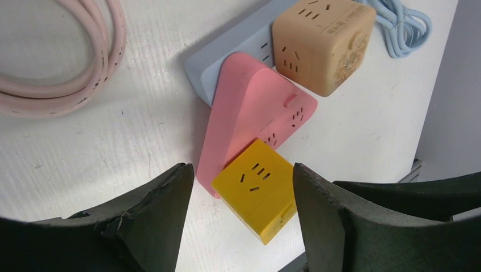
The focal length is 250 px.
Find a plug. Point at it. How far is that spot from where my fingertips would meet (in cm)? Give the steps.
Where the fingertips would meet: at (241, 168), depth ≈ 14.9 cm
Plug: at (323, 28), depth ≈ 17.1 cm
Ahead = object depth - fingertip depth = 17.1 - 14.9 = 2.2 cm
Right of the fingertips ≈ 5.7 cm
Down from the fingertips ≈ -9.5 cm
Total distance = sqrt(ahead^2 + right^2 + down^2) = sqrt(2.2^2 + 5.7^2 + (-9.5)^2) = 11.3 cm
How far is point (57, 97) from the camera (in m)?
0.162
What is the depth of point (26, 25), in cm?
14.7
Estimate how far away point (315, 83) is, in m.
0.196
